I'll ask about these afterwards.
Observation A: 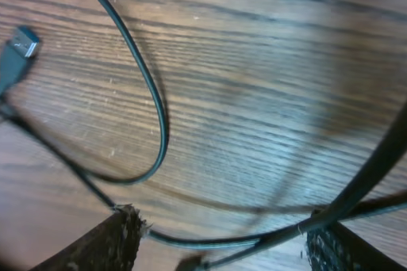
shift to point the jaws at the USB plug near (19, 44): Left: 126 mm, then up: 53 mm.
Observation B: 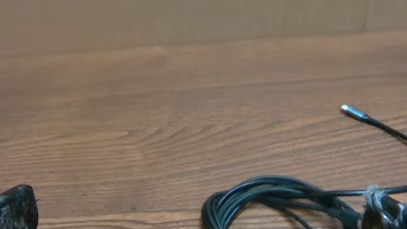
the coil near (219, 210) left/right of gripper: Right.
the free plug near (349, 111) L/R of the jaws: Right.
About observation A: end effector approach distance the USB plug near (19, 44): 88 mm.
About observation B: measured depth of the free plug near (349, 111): 399 mm.
